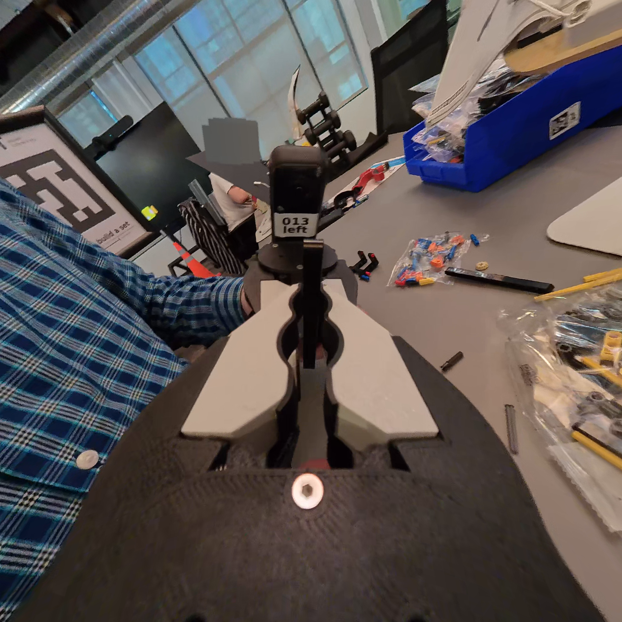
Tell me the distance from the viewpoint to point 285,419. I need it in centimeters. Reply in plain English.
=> The depth is 7.2 cm.
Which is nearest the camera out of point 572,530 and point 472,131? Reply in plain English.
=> Point 572,530 is closest.
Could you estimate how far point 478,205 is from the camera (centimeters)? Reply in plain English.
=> About 39.6 cm from the camera.
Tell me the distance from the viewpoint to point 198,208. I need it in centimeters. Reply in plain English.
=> Maybe 216.5 cm.
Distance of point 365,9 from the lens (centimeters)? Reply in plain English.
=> Close to 383.3 cm.
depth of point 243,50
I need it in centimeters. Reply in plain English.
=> Approximately 392.1 cm.
